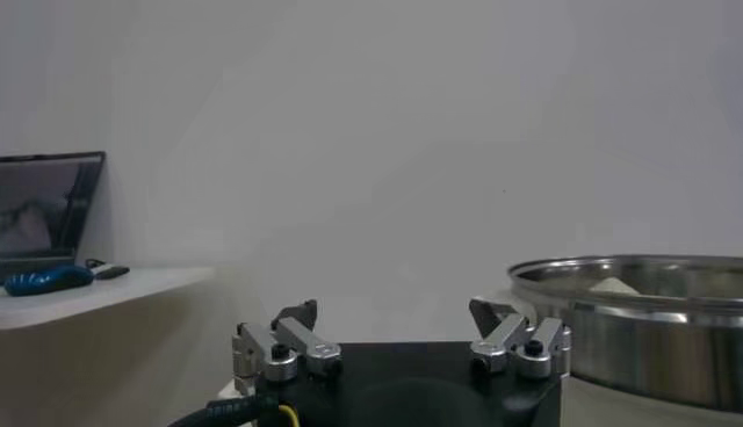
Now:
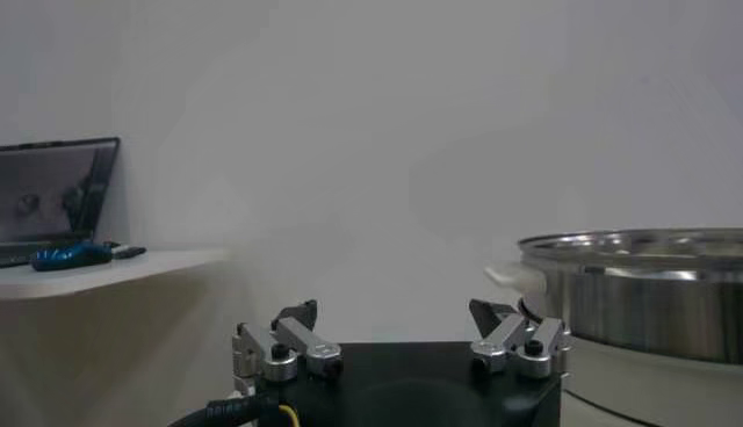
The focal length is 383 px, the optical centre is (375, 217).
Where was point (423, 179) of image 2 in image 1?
[413, 198]
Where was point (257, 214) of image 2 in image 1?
[245, 231]
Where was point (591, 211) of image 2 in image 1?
[581, 232]
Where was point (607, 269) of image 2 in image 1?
[597, 307]
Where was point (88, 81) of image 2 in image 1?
[73, 94]
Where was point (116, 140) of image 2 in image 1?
[102, 155]
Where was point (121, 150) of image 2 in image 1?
[106, 165]
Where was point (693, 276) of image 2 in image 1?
[683, 319]
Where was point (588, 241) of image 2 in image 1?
[577, 266]
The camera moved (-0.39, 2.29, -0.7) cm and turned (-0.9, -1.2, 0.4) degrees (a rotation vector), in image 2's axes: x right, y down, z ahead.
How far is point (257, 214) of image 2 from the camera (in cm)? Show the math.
Same point in image 1: (245, 231)
Lens distortion: small
With the camera's turn undone = (245, 231) rotated by (0.9, 1.2, -0.4) degrees = (254, 226)
Disparity in y = 226 - 214 = 12 px
Pixels from centre = 226 - 217 = 9 px
Depth = (focal length * move down - pixels from centre * move ahead) / disparity = (383 * 2.29 - 9 * (-0.7)) / 12 = (877.07 - (-6.3)) / 12 = 883.37 / 12 = 73.6 cm
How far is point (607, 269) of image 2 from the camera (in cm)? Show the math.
Same point in image 1: (597, 307)
Lens distortion: small
With the camera's turn undone = (597, 307) rotated by (0.9, 1.2, -0.4) degrees = (608, 300)
Disparity in y = 300 - 269 = 31 px
Pixels from centre = 300 - 217 = 83 px
Depth = (focal length * move down - pixels from centre * move ahead) / disparity = (383 * 2.29 - 83 * (-0.7)) / 31 = (877.07 - (-58.1)) / 31 = 935.17 / 31 = 30.2 cm
